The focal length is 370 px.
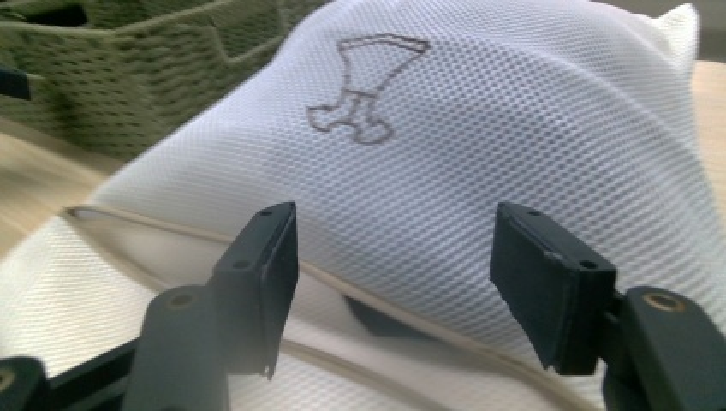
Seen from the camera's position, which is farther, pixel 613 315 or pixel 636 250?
pixel 636 250

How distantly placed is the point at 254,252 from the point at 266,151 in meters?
0.109

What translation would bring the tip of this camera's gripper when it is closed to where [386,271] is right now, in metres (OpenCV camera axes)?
(0.001, 0.018, 0.039)

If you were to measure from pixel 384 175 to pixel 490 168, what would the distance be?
4.4 cm

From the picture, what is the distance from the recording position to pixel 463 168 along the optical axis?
154 millimetres

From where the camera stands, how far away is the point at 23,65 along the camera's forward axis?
341mm

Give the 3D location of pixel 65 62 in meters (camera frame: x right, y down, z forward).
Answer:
(-0.233, -0.114, 0.291)

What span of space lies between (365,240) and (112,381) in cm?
10.3

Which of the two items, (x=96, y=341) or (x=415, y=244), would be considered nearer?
(x=415, y=244)

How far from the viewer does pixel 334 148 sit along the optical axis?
0.557 ft

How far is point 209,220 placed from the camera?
0.189m

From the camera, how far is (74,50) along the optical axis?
272 mm

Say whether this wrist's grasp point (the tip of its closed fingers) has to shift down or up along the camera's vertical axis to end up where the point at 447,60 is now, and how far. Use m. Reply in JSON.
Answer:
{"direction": "up", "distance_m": 0.075}

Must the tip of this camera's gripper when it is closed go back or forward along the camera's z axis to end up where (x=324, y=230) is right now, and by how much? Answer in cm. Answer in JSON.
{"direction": "forward", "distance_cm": 4.9}

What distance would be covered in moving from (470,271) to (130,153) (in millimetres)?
318

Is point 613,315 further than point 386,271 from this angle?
No

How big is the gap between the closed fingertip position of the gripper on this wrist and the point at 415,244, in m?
0.039

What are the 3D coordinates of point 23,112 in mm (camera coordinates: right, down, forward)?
(-380, -106, 414)

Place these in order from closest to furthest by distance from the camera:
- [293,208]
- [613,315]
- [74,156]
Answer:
[613,315], [293,208], [74,156]

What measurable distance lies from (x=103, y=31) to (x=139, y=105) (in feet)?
0.174

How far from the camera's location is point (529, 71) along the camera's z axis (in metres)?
0.159

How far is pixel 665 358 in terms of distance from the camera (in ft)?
0.173

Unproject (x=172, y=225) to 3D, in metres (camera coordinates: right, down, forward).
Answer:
(-0.100, 0.010, 0.196)

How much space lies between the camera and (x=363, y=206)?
15.7 cm

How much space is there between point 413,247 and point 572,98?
0.092m

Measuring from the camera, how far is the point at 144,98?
287mm

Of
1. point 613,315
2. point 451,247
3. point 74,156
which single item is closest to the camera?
point 613,315
